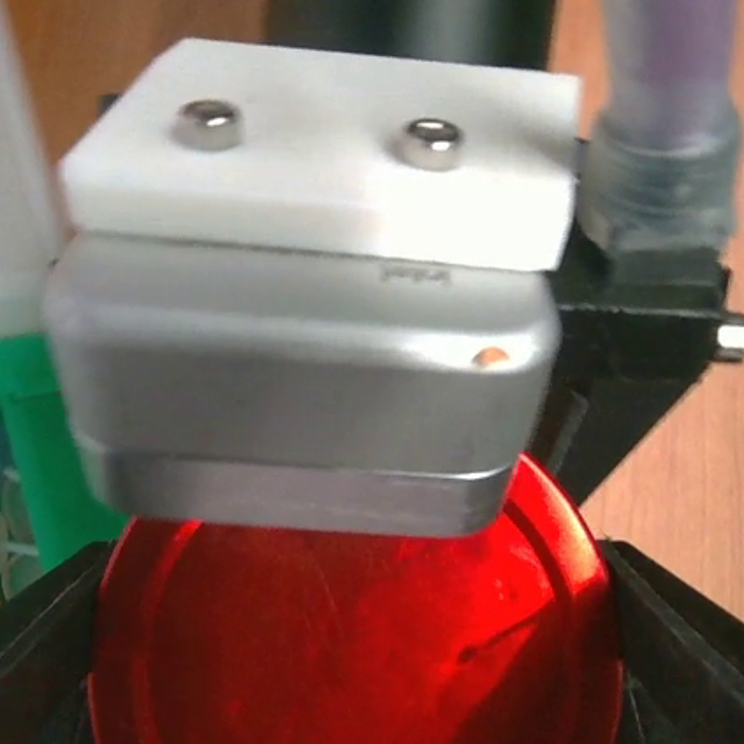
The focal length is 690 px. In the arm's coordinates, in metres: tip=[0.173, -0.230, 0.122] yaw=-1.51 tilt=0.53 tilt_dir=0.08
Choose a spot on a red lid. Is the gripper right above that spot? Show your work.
Red lid: at (250, 641)
Spot straight below the gripper: (360, 585)
Offset right in the picture ≈ -0.013 m
Offset up in the picture ≈ -0.003 m
Picture right, in the arm's axes = (cos(yaw), sin(yaw)) = (cos(-1.51), sin(-1.51)) = (0.061, -0.998)
Picture up, in the arm's axes = (-sin(yaw), cos(yaw)) = (0.998, 0.061)
Move = offset right * picture right + offset up * picture up = -0.013 * (0.061, -0.998) + (-0.003) * (0.998, 0.061) = (-0.004, 0.013) m
New position = tip + move = (0.173, -0.230) + (-0.004, 0.013) = (0.169, -0.217) m
Distance to move = sqrt((-0.004)^2 + 0.013^2) = 0.014 m
Lined up (within 0.02 m)? 0.014 < 0.02, so yes
